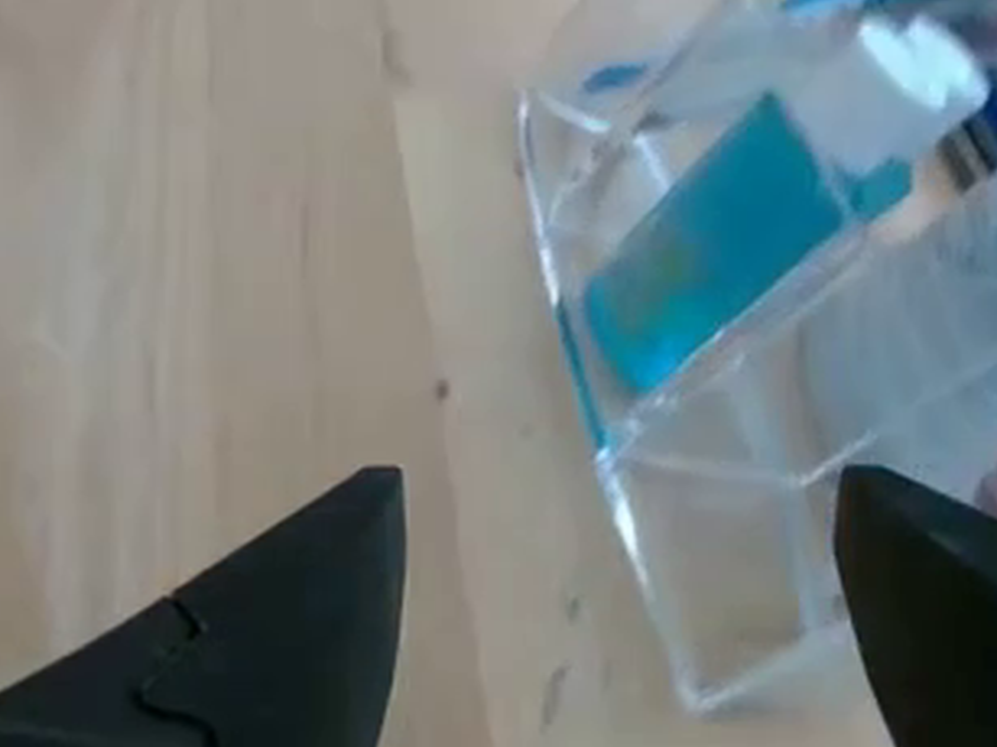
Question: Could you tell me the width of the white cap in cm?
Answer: 2.5cm

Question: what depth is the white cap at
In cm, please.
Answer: 20.6cm

